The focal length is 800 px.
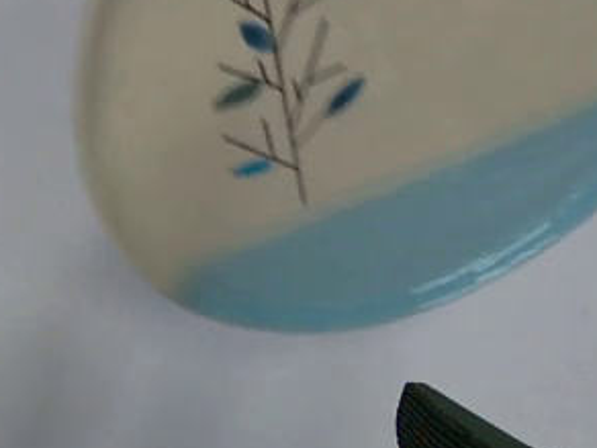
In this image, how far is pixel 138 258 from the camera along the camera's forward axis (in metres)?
0.232

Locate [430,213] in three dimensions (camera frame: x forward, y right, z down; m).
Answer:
(0.260, 0.041, -0.003)

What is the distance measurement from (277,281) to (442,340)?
0.166m

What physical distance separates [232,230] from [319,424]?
0.492ft

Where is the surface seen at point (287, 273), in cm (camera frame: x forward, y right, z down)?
(25.6, -0.4, 1.6)

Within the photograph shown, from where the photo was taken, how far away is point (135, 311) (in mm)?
344

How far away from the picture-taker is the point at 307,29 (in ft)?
0.660

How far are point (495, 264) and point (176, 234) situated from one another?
11.3 centimetres

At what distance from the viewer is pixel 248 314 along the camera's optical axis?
26.2cm

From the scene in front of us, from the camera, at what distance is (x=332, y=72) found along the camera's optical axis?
0.697 feet

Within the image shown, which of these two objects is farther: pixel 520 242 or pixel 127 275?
pixel 127 275

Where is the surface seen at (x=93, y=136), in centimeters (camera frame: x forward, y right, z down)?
(20.0, -5.2, -2.2)

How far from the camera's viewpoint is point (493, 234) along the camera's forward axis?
0.272 metres

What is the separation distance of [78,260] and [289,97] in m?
0.168

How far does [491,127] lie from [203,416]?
6.76 inches

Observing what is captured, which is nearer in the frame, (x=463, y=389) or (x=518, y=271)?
(x=463, y=389)

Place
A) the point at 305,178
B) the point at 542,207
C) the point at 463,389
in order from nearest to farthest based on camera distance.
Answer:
the point at 305,178 < the point at 542,207 < the point at 463,389

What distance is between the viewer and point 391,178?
0.805 feet

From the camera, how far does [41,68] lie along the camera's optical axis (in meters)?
0.376

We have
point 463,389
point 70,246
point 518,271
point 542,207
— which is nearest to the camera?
point 542,207

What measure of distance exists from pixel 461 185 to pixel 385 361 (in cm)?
14.8

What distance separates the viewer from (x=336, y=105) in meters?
0.220

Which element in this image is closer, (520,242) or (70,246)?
(520,242)
